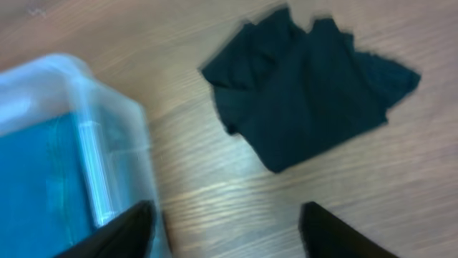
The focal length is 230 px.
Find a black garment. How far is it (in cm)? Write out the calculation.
Position in the image: (305, 92)
Edge pixels: (241, 29), (357, 134)
Span in the image = sqrt((357 - 241)^2 + (134 - 29)^2) = 156 px
True span ≈ 20.6 cm
Depth = focal length * true span / span in the image = 230 * 20.6 / 156 = 30.4 cm
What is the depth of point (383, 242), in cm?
27.4
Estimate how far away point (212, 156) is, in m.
0.319
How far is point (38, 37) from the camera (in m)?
0.388
